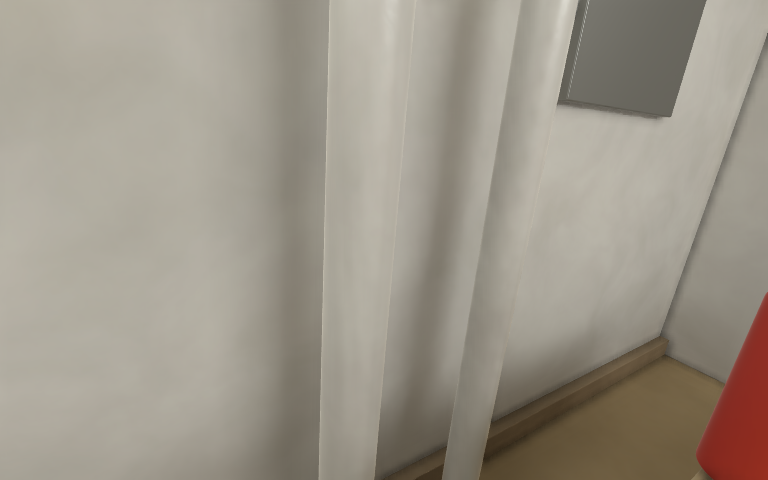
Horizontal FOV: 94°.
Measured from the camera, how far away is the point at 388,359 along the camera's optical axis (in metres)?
0.981

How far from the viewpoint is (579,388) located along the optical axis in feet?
5.252

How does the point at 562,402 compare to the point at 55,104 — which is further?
the point at 562,402

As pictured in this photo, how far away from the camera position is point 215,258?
0.663 m

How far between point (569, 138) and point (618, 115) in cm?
25.8

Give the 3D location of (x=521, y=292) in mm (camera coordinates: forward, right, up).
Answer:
(1217, 464, -177)

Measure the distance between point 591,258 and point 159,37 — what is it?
1474mm

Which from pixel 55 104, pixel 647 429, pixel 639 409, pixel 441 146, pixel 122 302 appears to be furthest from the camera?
pixel 639 409

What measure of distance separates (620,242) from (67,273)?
1730mm

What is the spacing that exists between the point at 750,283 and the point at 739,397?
1.827 metres

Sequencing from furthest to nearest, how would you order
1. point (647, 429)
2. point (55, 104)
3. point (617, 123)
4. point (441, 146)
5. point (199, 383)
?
point (647, 429) > point (617, 123) > point (441, 146) > point (199, 383) > point (55, 104)

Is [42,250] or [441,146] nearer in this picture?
[42,250]

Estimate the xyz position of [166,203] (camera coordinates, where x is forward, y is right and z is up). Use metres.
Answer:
(0.596, -0.359, 0.060)

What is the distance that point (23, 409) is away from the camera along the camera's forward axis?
0.579 metres

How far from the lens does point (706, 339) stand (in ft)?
6.260

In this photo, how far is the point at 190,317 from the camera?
67.2 centimetres

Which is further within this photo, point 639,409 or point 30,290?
point 639,409

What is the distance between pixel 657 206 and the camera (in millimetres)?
1562

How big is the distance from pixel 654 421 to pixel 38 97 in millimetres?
2211

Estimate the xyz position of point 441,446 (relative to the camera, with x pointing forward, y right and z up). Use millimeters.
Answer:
(1248, 199, -715)

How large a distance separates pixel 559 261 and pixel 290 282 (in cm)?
97.4

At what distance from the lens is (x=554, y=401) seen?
4.955ft

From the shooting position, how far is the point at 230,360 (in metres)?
0.740
